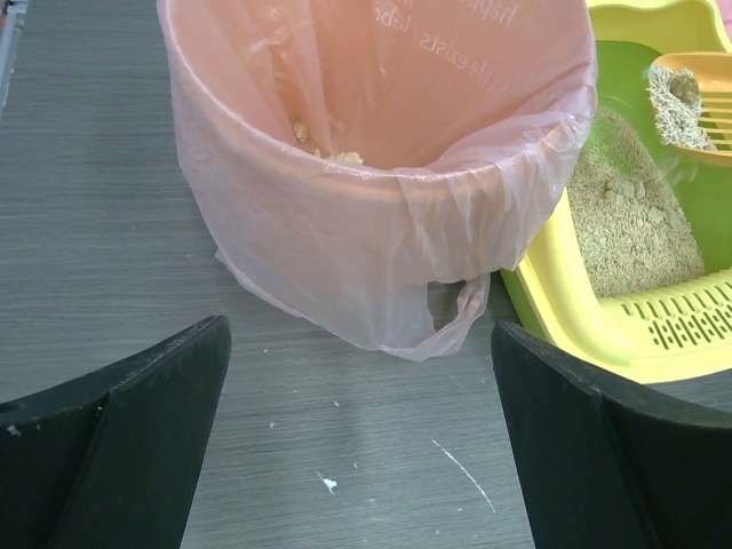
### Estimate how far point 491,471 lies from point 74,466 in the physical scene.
Roughly 38.8 centimeters.

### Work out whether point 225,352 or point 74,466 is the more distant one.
My answer is point 225,352.

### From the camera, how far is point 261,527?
Roughly 35.9 centimeters from the viewpoint.

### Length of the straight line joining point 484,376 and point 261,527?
About 23.4 centimeters apart.

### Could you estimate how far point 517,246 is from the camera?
About 27.5 centimeters from the camera.

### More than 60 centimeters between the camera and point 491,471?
No

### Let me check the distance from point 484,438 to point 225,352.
Approximately 32.4 centimeters.

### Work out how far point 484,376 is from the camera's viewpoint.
It's 42.2 centimeters away.

